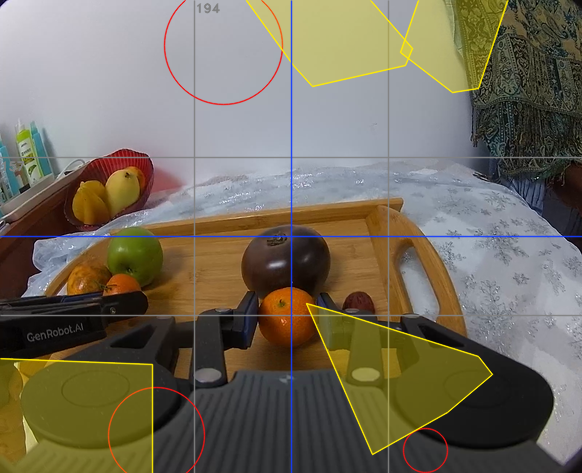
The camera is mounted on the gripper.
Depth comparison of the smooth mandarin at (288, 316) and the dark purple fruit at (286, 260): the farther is the dark purple fruit.
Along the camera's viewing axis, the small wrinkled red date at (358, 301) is 16.9 cm out.
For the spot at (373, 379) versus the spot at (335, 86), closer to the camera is the spot at (373, 379).
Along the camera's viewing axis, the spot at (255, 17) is 42.5 cm out.
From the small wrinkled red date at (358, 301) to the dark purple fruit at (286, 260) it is 5.5 cm.
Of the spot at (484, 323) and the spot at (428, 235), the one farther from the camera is the spot at (428, 235).
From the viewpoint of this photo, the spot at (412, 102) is 49.6 cm away.
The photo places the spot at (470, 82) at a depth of 41.7 cm.
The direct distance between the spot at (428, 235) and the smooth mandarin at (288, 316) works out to 19.6 cm.
